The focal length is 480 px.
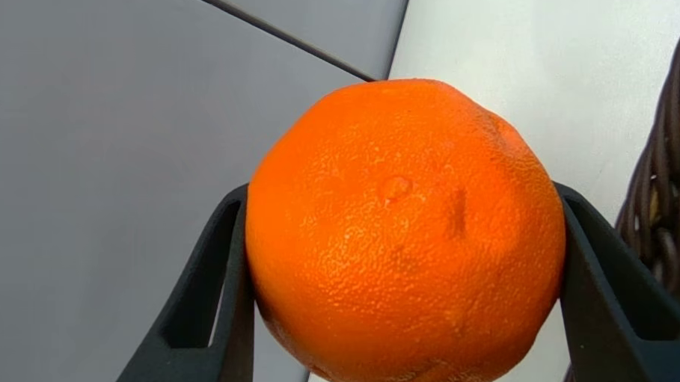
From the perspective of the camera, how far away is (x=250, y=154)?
0.230 meters

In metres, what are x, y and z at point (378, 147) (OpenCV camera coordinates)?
(0.007, -0.008, 0.086)

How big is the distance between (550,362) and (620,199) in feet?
0.274

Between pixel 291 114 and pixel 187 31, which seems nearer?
pixel 187 31

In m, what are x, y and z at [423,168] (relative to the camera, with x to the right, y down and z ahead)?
(0.014, -0.004, 0.083)

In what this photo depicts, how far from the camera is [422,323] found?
0.253 feet

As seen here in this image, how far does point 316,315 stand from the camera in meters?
0.080

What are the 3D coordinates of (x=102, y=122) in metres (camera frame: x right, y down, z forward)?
(-0.084, -0.024, 0.177)

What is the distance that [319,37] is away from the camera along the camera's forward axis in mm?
246

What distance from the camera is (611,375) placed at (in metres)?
0.076

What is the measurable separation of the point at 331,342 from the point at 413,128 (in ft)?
0.133

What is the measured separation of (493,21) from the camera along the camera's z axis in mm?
254

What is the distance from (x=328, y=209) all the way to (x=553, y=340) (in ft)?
0.614

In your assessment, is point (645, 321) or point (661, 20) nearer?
point (645, 321)

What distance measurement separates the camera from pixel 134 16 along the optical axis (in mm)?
176

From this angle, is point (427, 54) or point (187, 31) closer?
point (187, 31)

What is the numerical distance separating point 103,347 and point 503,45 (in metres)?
0.233

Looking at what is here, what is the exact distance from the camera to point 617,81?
0.705ft

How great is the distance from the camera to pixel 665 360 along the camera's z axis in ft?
0.222

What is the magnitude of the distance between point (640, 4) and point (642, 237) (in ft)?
0.508

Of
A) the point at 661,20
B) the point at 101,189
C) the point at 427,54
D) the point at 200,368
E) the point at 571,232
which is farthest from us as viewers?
the point at 427,54

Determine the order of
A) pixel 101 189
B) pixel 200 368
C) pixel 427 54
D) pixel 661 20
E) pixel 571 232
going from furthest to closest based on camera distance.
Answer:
pixel 427 54 > pixel 661 20 > pixel 101 189 > pixel 571 232 > pixel 200 368

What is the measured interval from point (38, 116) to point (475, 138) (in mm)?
143
